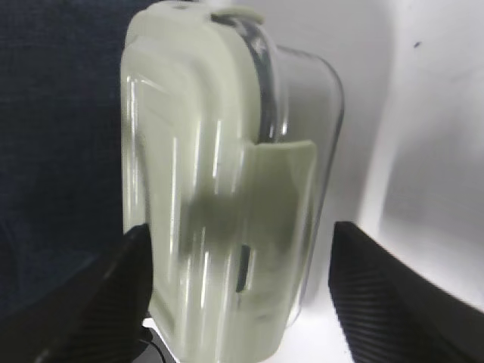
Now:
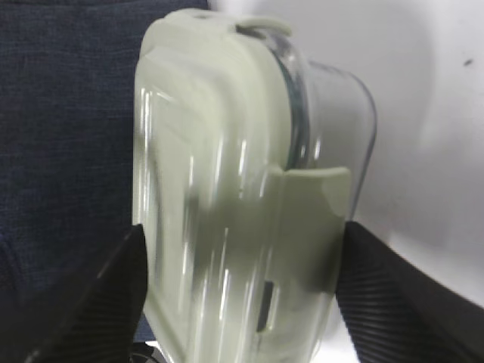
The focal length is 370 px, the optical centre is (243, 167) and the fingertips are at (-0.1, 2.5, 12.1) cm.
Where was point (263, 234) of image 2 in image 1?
[240, 202]
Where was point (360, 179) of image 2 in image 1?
[330, 154]
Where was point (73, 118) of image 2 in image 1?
[63, 108]
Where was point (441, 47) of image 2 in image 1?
[395, 31]
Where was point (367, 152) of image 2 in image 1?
[335, 128]
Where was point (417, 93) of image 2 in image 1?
[377, 74]
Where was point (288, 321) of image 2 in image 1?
[265, 280]
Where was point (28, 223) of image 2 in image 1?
[24, 208]
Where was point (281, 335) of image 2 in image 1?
[259, 294]
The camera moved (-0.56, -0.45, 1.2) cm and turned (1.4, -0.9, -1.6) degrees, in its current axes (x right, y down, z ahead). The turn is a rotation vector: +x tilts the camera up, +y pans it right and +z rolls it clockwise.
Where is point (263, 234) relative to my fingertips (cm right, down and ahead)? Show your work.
Match in image 1: (240, 202)
Lens distortion: small
With the camera's turn undone = (240, 202) rotated by (-1.4, 0.9, 1.6) degrees = (245, 211)
Parallax in y = 211 − 234 = -23 px
Pixels from centre = 211 − 167 = 44 px
Depth = (focal length × move down − pixels from centre × move ahead) / parallax = (370 × (-0.45) − 44 × 1.2) / (-23) = (-166.5 − 52.8) / (-23) = -219.3 / (-23) = 9.5 cm
Right of the camera = (x − centre x) × depth / focal length = (263 − 243) × 9.5 / 370 = 0.5 cm
Down from the camera = (y − centre y) × depth / focal length = (234 − 167) × 9.5 / 370 = 1.7 cm
From the fingertips = (right, down, depth) − fingertips = (0.5, 1.7, 9.5) − (-0.1, 2.5, 12.1) = (0.6, -0.8, -2.6) cm
Between the fingers? no
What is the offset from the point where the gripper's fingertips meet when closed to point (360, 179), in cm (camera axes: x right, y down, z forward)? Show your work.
Match in image 1: (330, 154)
Lens distortion: small
With the camera's turn undone = (330, 154) rotated by (-1.4, 0.9, 1.6) degrees = (336, 166)
Parallax in x = 336 − 360 = -24 px
Pixels from centre = 336 − 243 = 93 px
Depth = (focal length × move right − pixels from centre × move ahead) / parallax = (370 × (-0.56) − 93 × 1.2) / (-24) = (-207.2 − 111.6) / (-24) = -318.8 / (-24) = 13.3 cm
Right of the camera = (x − centre x) × depth / focal length = (360 − 243) × 13.3 / 370 = 4.2 cm
Down from the camera = (y − centre y) × depth / focal length = (179 − 167) × 13.3 / 370 = 0.4 cm
From the fingertips = (right, down, depth) − fingertips = (4.2, 0.4, 13.3) − (-0.1, 2.5, 12.1) = (4.3, -2.1, 1.2) cm
Between the fingers? no
